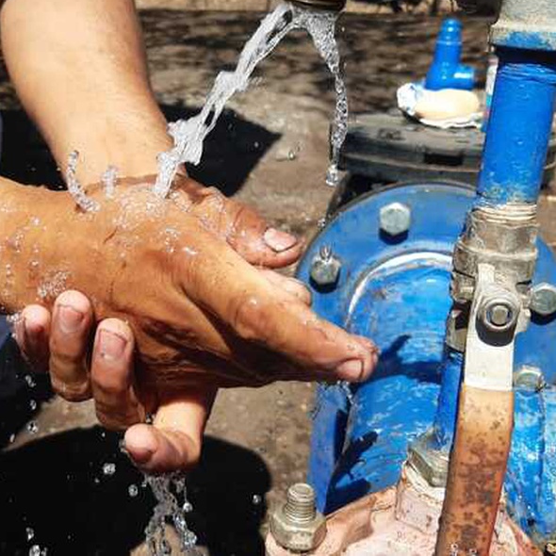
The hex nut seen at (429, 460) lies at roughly 70 centimeters from the camera.
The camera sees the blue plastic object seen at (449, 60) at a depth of 128 centimeters.
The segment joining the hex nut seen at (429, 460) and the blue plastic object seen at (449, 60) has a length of 66 centimeters.
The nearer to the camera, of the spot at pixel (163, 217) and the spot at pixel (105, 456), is the spot at pixel (163, 217).
